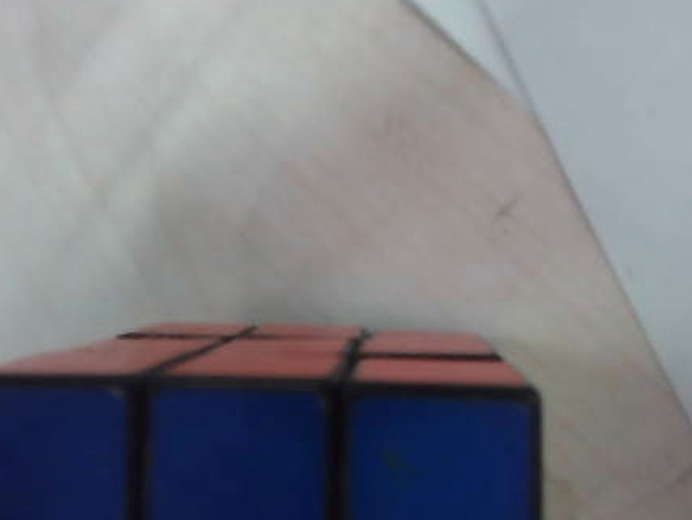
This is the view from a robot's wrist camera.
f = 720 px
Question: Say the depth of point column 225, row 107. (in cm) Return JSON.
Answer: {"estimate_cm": 14.9}

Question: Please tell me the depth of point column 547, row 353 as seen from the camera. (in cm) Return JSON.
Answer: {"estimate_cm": 12.3}

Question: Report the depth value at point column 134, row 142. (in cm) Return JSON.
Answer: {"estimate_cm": 16.0}

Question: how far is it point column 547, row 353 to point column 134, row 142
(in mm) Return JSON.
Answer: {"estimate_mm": 98}

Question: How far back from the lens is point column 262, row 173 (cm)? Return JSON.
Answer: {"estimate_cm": 14.6}

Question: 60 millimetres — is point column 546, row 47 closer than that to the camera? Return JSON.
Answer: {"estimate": false}

